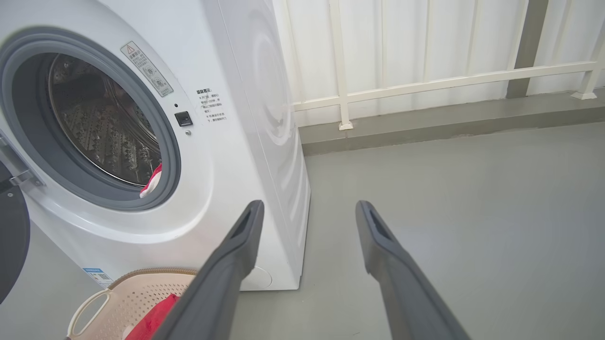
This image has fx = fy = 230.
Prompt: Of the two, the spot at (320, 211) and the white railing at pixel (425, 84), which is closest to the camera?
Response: The spot at (320, 211)

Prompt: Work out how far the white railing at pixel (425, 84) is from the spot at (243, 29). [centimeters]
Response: 90.9 cm

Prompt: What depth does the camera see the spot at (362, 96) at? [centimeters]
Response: 102.9 cm

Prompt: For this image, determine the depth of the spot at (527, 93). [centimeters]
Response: 104.1 cm

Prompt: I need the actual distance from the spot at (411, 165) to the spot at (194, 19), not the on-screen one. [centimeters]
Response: 87.7 cm

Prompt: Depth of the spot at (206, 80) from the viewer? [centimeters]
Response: 29.9 cm

